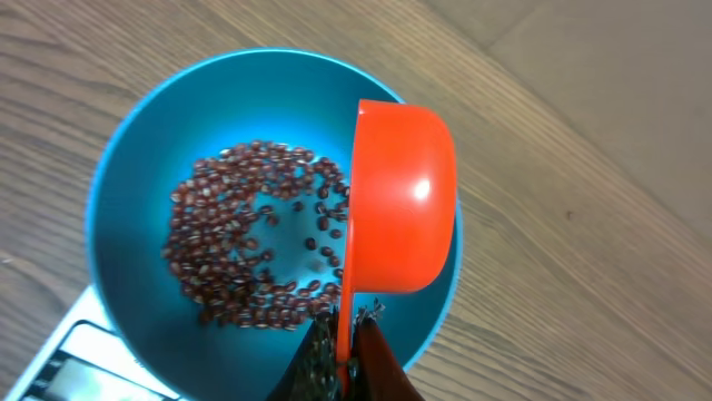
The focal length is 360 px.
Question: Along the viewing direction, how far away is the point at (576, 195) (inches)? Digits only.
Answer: 15.0

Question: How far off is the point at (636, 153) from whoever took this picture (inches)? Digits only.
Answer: 17.0

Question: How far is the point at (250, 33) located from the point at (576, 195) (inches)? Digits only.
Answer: 14.1

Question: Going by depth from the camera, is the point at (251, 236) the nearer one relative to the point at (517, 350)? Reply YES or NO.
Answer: YES.

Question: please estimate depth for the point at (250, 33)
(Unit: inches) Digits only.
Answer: 11.3

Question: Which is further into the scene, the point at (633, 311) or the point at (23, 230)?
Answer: point at (633, 311)

